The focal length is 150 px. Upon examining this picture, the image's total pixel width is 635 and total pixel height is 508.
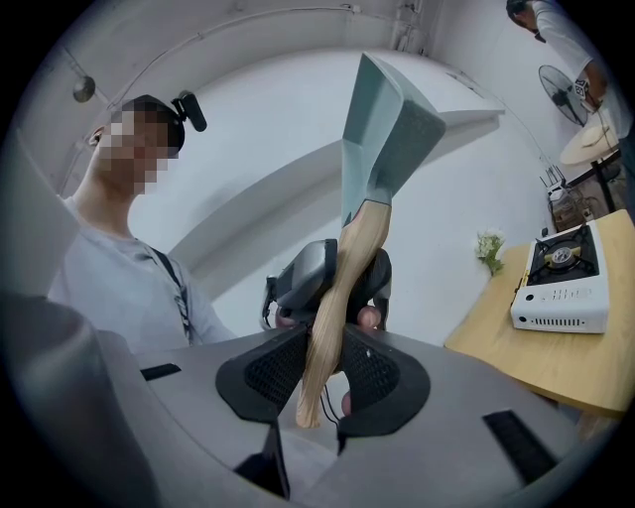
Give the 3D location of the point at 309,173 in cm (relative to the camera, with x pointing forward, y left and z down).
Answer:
(41.6, 3.4, -23.3)

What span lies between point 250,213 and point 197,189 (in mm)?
196

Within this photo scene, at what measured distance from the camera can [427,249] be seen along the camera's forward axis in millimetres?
466

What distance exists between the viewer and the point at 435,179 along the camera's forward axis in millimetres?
536

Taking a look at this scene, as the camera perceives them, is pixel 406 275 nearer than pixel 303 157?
No

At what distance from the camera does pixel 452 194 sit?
0.517 m

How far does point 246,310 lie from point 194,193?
404 millimetres

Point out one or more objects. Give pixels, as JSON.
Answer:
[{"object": "handle", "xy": [343, 282]}, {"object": "stove", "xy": [564, 282]}, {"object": "pan", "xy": [387, 129]}]

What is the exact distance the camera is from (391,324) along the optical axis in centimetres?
41.7

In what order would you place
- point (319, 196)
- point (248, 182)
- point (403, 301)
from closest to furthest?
point (248, 182) → point (403, 301) → point (319, 196)

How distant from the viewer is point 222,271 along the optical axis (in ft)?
1.527

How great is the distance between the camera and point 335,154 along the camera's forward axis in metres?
0.399

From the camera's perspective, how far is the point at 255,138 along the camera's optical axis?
41.1 cm

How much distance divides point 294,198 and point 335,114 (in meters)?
0.347

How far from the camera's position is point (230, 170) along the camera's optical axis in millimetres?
382

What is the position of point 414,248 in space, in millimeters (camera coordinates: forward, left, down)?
(468, -323, -10)

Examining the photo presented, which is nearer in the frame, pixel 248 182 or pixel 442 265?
pixel 248 182

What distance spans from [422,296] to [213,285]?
713 mm
